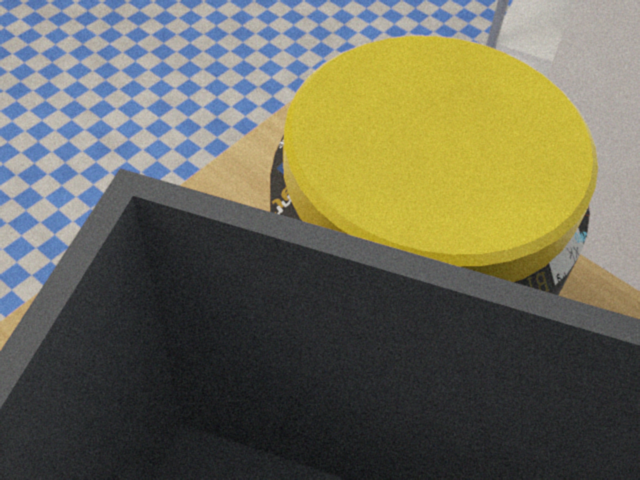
Q: In terms of distance to the camera, which is greater: point x=619, y=298 or point x=556, y=13?
A: point x=556, y=13
Q: Is point x=303, y=163 more distant from the camera than 30 cm? Answer yes or no.
A: no
Q: Which has the larger depth value, point x=229, y=268 or point x=508, y=115?
A: point x=508, y=115
Q: Can you see whether point x=171, y=119 or point x=425, y=214 is farther from the camera?
A: point x=171, y=119
Q: What is the direct line distance between point x=556, y=13 and point x=619, y=298?
A: 140.8 cm
